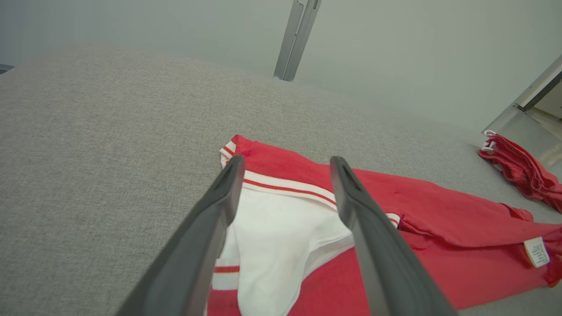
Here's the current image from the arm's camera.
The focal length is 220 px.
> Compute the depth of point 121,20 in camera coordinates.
approx. 59.1cm
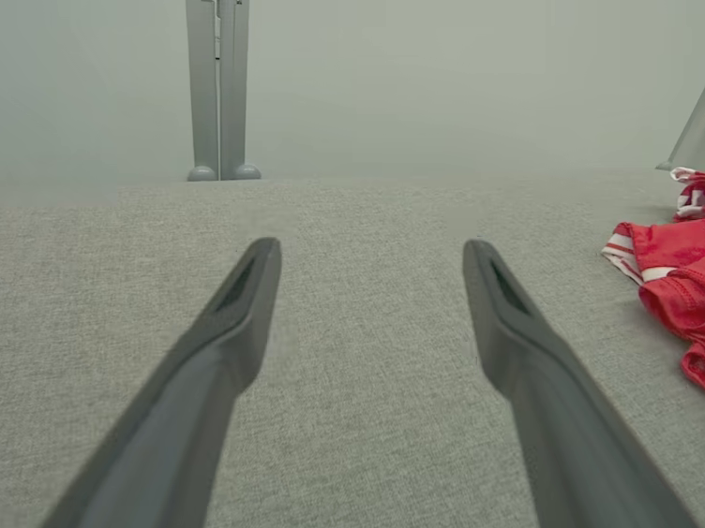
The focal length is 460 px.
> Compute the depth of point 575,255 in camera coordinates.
approx. 34.3cm
